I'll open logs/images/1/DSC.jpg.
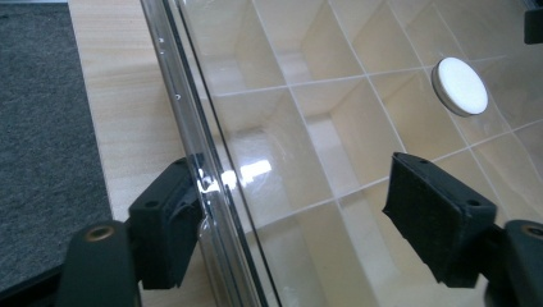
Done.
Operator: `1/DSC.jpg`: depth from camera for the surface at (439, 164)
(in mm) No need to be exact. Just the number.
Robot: 191
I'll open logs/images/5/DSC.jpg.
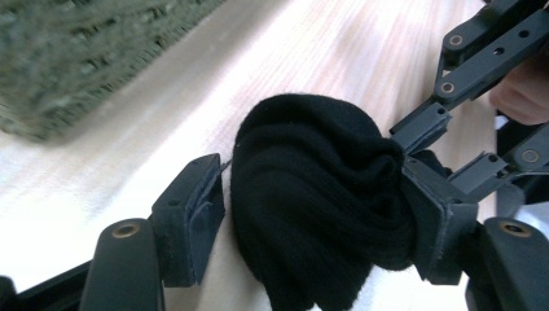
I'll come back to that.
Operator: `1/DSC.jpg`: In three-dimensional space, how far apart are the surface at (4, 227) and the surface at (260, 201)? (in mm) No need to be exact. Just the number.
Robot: 770
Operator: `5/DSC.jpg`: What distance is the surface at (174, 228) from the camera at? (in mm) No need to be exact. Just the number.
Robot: 64
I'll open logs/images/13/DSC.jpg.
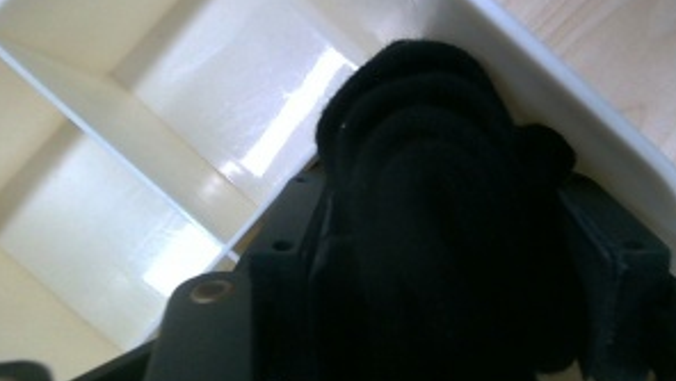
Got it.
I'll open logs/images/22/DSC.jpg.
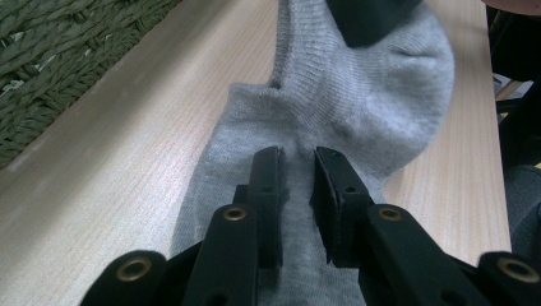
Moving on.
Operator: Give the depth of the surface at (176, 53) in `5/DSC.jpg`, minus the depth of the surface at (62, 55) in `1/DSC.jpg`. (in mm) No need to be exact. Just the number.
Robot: -674
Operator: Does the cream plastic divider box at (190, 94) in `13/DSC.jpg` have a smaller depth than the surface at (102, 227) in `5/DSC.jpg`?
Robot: No.
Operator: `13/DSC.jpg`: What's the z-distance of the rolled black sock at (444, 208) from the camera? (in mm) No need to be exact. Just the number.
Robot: 66
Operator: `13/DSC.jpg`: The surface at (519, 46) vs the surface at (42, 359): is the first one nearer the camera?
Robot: Yes.
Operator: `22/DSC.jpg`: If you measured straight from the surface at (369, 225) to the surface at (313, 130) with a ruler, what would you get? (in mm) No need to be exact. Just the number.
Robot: 49
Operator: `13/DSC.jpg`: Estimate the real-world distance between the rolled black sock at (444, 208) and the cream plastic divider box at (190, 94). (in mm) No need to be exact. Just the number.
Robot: 101
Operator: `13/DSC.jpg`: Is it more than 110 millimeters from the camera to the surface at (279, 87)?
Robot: Yes.
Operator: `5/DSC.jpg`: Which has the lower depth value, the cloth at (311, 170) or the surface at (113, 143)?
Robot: cloth at (311, 170)
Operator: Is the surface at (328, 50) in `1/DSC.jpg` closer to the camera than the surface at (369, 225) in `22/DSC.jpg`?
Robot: No.
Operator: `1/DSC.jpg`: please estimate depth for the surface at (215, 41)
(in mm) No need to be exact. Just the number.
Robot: 181
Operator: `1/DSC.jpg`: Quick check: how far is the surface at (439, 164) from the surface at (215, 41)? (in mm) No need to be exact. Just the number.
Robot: 173
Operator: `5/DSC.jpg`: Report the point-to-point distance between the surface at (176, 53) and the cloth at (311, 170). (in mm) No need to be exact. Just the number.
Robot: 87
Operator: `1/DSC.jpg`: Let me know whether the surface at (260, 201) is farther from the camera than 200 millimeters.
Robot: No.
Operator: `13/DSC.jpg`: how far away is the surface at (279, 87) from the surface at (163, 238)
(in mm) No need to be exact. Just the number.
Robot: 54
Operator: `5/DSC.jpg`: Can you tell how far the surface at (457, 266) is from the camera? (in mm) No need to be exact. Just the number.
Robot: 69
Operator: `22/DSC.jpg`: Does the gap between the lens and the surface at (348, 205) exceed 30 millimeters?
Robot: Yes.
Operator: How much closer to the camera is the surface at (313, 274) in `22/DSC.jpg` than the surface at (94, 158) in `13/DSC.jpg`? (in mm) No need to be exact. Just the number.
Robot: 65
